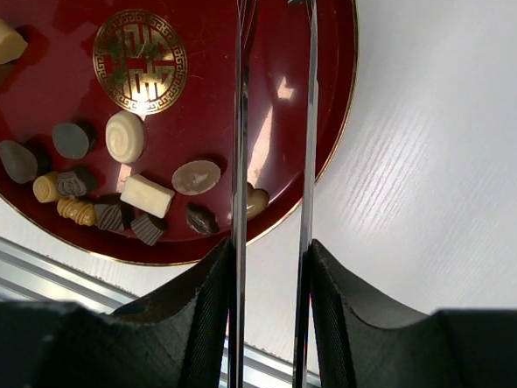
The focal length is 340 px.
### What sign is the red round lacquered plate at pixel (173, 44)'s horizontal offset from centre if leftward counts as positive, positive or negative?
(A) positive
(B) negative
A

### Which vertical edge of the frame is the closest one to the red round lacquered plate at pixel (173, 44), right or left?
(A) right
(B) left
B

